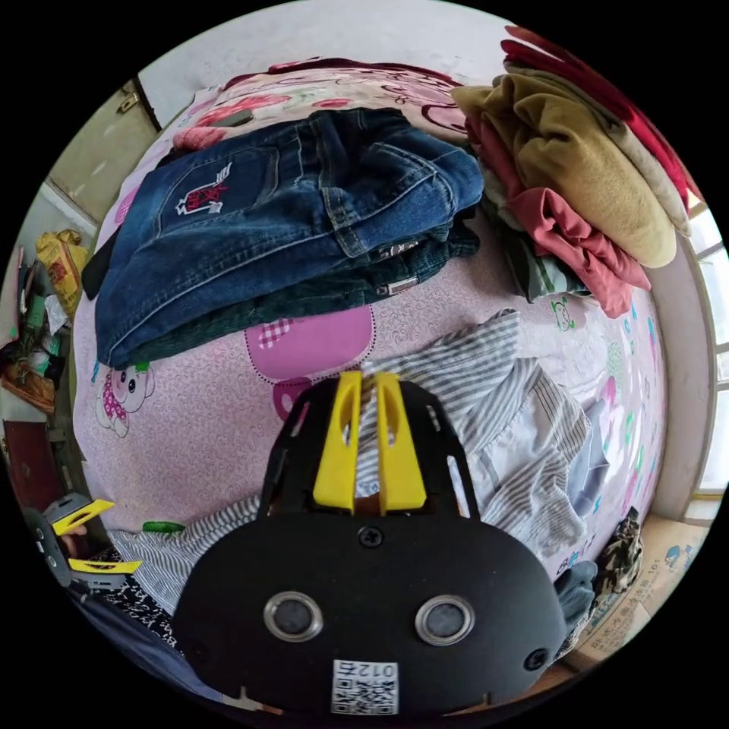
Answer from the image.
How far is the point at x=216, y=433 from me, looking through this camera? That's 7.1 inches.
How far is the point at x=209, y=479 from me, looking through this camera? That's 6.7 inches.
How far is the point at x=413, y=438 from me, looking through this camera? That's 3.1 inches.
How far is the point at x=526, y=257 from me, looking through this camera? That's 7.5 inches.
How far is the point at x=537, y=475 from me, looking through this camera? That's 7.4 inches.
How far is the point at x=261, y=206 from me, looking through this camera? That's 4.8 inches.
